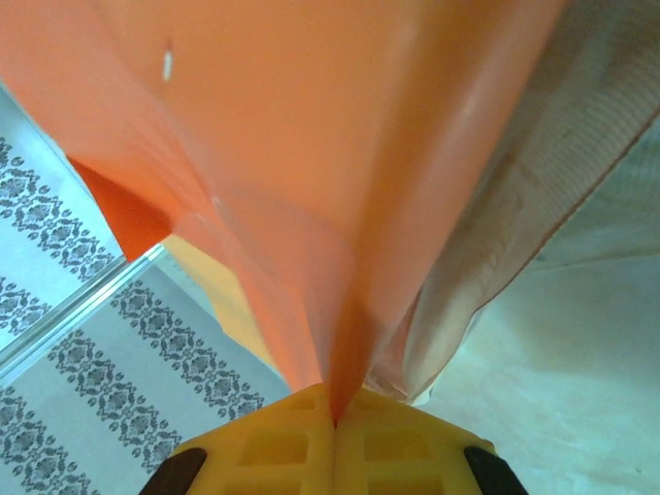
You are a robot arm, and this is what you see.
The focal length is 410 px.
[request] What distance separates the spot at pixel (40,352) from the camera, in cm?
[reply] Approximately 72.3 centimeters
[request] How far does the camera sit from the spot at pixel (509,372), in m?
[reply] Approximately 0.124 meters
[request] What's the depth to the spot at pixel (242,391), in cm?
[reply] Approximately 71.0 centimeters
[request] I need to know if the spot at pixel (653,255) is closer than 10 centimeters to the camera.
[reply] Yes
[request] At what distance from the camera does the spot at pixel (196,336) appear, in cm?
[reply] Approximately 75.2 centimeters
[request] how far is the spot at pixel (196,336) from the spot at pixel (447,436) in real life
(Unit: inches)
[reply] Approximately 29.4 inches
